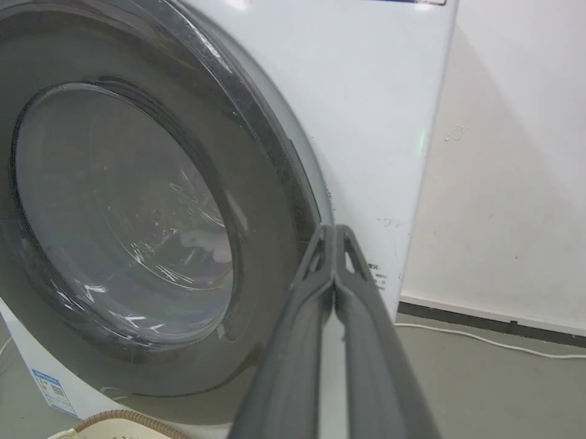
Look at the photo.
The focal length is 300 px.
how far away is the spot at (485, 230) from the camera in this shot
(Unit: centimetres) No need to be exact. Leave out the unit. 73
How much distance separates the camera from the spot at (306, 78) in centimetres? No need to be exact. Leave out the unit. 22
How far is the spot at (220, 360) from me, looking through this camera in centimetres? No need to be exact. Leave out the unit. 31
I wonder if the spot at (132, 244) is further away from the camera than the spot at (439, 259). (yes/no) no
